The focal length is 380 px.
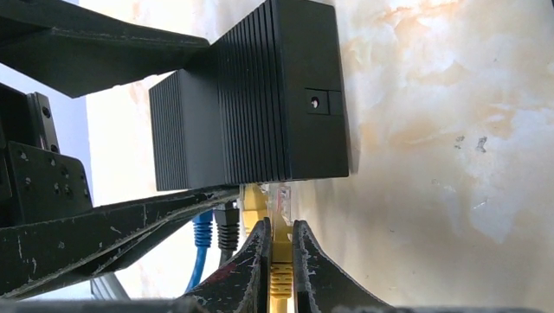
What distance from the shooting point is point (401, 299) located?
0.13 metres

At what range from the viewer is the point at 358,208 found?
14.4 cm

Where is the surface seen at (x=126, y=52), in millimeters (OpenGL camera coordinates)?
(-68, 47, -174)

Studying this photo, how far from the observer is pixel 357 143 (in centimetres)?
14.3

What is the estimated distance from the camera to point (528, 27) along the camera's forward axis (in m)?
0.09

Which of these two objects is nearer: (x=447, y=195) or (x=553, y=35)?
(x=553, y=35)

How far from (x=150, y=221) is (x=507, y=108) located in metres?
0.13

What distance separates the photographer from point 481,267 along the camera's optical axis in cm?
10.7

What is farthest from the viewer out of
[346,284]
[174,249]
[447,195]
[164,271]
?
[164,271]

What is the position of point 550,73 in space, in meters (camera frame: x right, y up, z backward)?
(0.068, 0.021, -0.090)

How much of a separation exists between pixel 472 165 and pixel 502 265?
0.03 m

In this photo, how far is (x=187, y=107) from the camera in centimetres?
19.6

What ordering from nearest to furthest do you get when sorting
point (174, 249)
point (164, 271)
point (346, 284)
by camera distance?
1. point (346, 284)
2. point (174, 249)
3. point (164, 271)

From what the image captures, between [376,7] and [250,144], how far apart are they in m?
0.07

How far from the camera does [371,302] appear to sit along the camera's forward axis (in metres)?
0.07

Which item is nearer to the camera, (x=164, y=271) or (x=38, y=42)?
(x=38, y=42)

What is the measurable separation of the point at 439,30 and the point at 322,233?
0.09 metres

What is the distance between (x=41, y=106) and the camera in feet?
0.62

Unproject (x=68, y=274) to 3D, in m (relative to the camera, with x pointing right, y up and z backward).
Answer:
(-0.080, -0.046, -0.145)

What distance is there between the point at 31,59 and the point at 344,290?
0.16m

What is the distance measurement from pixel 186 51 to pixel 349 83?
8.5cm

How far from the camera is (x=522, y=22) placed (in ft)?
0.31
